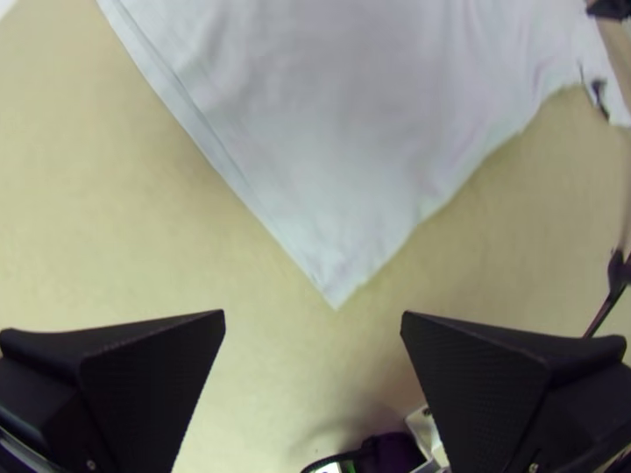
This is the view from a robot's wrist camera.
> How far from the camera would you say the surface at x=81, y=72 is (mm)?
167 millimeters.
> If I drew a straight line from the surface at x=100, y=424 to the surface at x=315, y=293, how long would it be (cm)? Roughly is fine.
16 centimeters.
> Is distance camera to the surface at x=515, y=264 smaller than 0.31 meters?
Yes.
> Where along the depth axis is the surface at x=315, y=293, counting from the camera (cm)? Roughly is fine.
19 centimeters.
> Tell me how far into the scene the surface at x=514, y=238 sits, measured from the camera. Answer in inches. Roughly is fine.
8 inches.
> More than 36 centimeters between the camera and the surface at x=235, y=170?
No.
